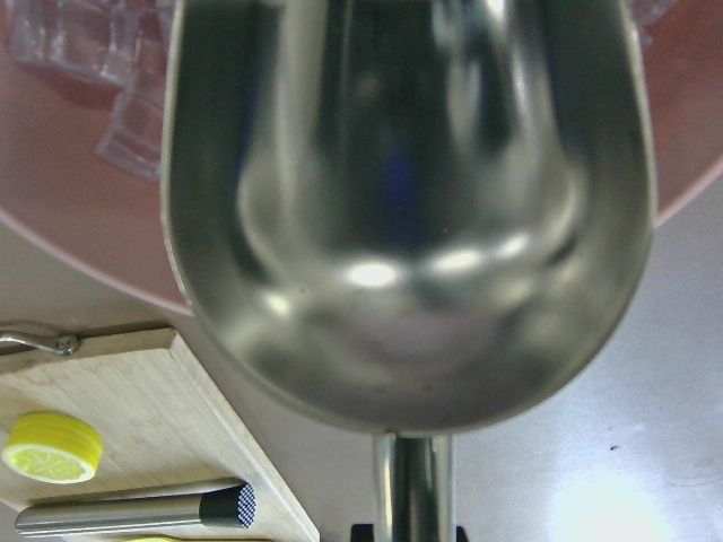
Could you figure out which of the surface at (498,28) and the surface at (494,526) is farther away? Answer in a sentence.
Of the surface at (498,28) and the surface at (494,526), the more distant from the viewpoint is the surface at (494,526).
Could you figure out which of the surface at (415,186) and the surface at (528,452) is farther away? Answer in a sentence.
Of the surface at (415,186) and the surface at (528,452), the more distant from the viewpoint is the surface at (528,452).
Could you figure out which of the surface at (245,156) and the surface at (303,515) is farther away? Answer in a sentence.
Of the surface at (245,156) and the surface at (303,515), the more distant from the viewpoint is the surface at (303,515).
